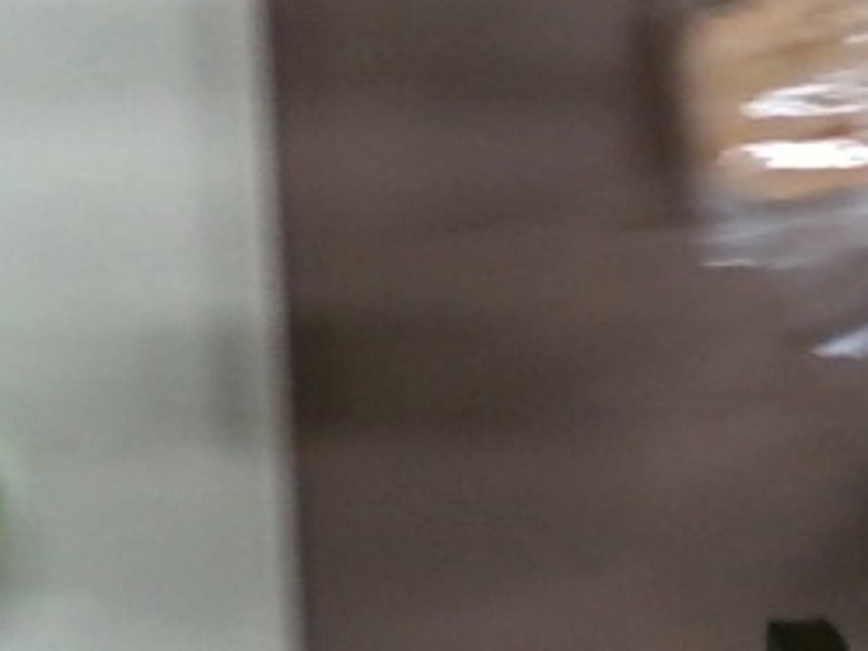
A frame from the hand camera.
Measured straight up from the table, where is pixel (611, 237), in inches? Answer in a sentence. Pixel (611, 237) is 0.0 in above the table.
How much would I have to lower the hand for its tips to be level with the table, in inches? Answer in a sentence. The tool tip's height over the table is 7.3 in.
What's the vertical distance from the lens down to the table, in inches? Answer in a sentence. The camera is 12.6 in above the table.
